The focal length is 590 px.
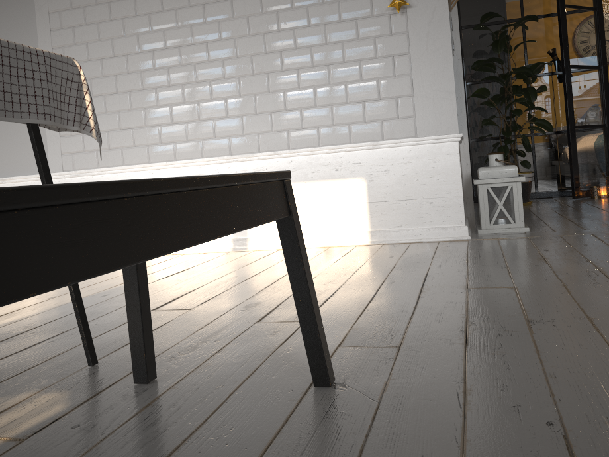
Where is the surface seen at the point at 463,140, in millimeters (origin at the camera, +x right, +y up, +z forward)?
(1027, 572, 3752)

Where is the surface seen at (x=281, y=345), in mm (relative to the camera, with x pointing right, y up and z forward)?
(-60, -307, 1577)

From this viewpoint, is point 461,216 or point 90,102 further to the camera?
point 461,216

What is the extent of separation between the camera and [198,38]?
11.8ft

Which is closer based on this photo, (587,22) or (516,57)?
(587,22)

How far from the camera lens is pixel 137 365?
53.5 inches

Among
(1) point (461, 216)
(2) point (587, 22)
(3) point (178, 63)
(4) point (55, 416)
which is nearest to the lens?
(4) point (55, 416)

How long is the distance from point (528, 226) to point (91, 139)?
288 cm

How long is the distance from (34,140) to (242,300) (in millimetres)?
1045

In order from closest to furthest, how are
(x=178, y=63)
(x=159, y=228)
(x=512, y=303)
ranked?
(x=159, y=228)
(x=512, y=303)
(x=178, y=63)

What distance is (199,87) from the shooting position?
3.63 metres

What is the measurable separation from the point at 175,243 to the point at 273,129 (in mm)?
2881

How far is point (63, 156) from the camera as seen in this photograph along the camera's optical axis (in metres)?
3.96

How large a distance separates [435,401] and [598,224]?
2798 mm

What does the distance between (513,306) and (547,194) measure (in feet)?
14.4

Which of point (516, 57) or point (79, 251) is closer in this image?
point (79, 251)

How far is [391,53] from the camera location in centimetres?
328

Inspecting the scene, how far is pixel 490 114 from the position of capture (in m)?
5.82

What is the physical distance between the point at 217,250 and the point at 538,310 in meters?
2.36

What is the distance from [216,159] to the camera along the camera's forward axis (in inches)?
144

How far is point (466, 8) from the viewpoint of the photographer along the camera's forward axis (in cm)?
576

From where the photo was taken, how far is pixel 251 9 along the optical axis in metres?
3.48

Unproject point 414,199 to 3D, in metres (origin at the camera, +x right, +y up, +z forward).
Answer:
(0.63, 0.17, 3.37)
